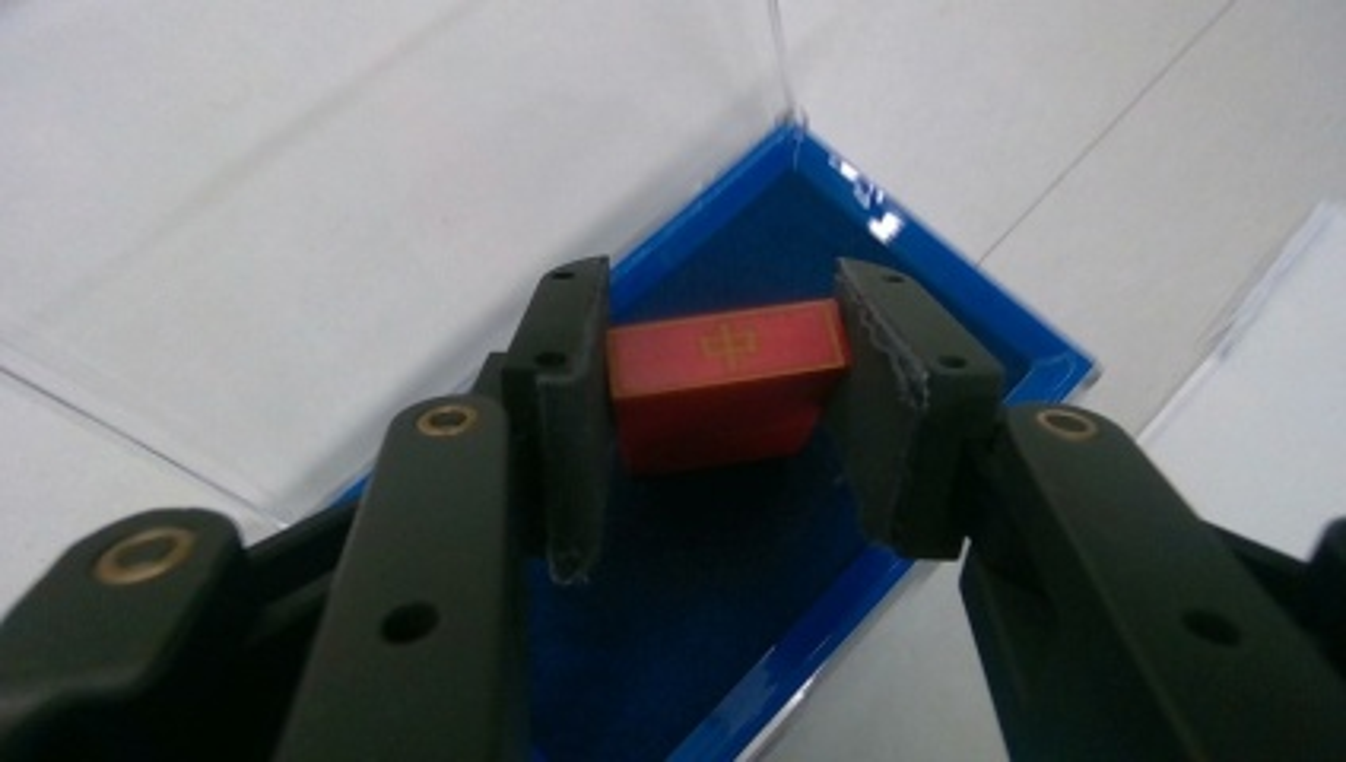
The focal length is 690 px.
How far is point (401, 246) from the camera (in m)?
0.167
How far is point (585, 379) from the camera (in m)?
0.082
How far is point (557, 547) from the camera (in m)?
0.088
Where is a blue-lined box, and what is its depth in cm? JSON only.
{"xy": [953, 287], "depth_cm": 14.2}
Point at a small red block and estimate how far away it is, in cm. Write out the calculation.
Pixel: (722, 382)
Edges: (615, 402), (841, 372)
Apparent span = sqrt((841 - 615)^2 + (402 - 372)^2) = 228 px
Physical span: about 3.4 cm
Depth = focal length * physical span / apparent span = 690 * 3.4 / 228 = 10.3 cm
